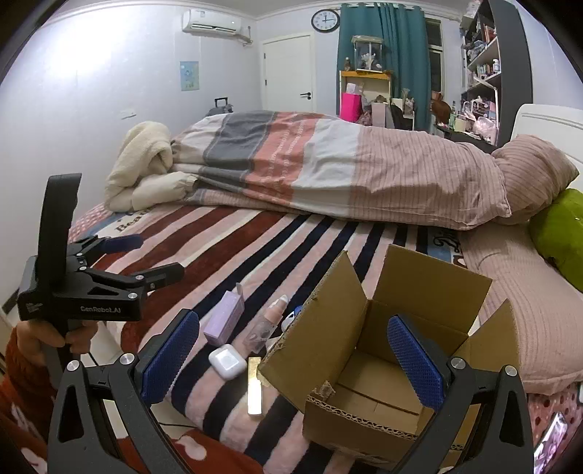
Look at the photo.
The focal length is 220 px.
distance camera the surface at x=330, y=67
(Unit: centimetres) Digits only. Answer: 223.3
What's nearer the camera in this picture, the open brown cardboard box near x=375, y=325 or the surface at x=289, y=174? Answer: open brown cardboard box near x=375, y=325
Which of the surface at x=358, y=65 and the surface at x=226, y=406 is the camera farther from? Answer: surface at x=358, y=65
